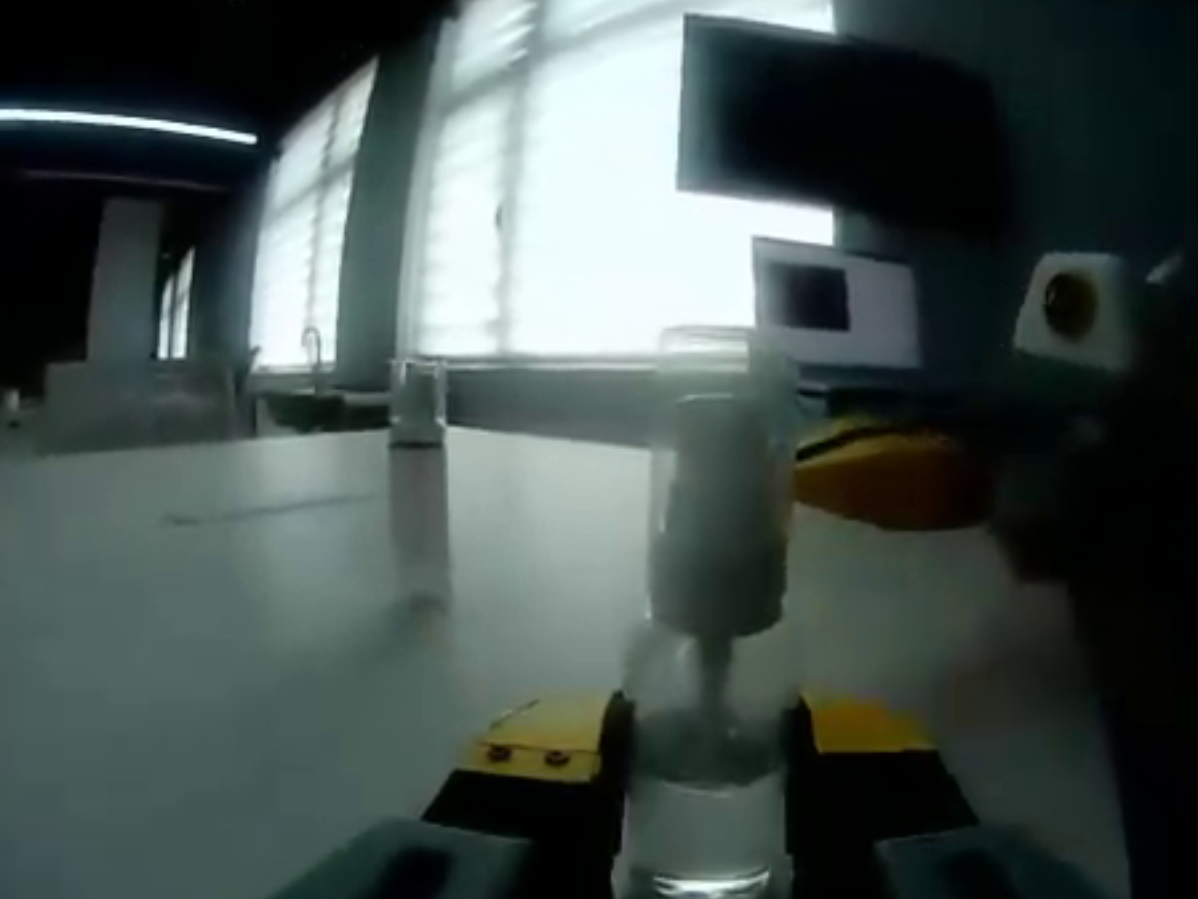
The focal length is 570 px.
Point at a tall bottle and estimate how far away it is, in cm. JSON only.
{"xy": [711, 676], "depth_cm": 8.8}
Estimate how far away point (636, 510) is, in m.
0.50
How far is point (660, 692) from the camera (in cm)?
9.3
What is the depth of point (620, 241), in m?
1.53
